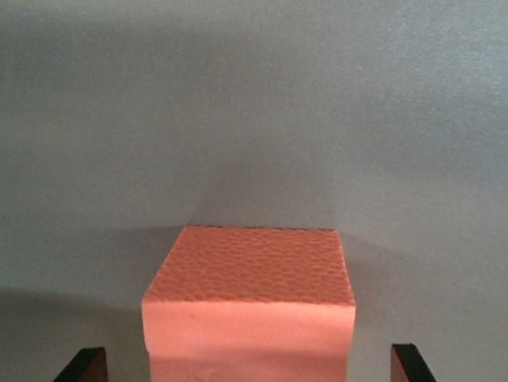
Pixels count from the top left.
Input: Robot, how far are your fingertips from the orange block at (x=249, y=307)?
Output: That's about 0.045 m.
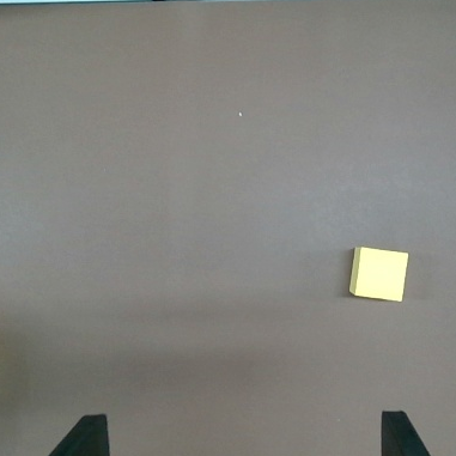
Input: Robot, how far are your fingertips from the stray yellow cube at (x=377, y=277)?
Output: That's about 0.446 m.
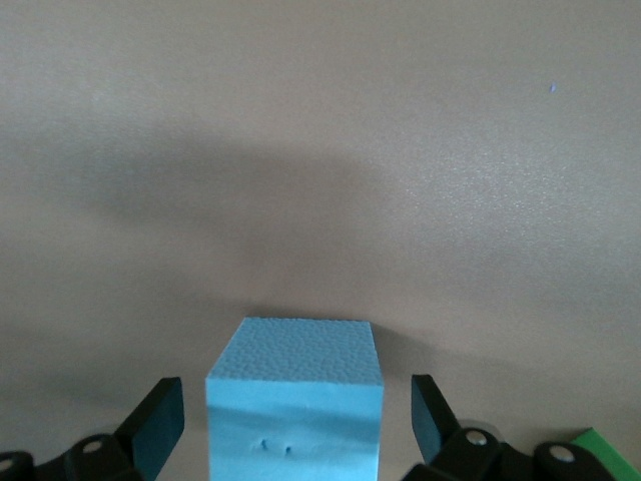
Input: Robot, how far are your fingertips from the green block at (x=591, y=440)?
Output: That's about 0.147 m.
